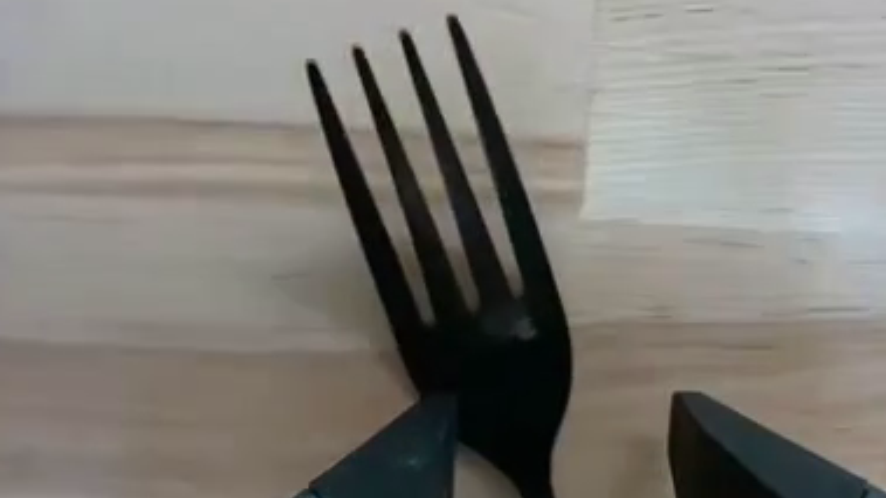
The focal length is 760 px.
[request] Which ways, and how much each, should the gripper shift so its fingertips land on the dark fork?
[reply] 0.5 inches to the left, 0.4 inches up and 0.2 inches forward in the hand's frame.
